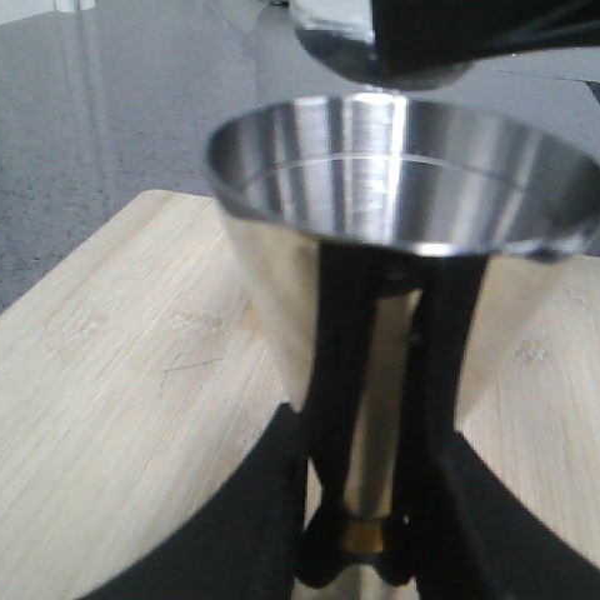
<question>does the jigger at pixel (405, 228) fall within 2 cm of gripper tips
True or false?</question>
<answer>False.</answer>
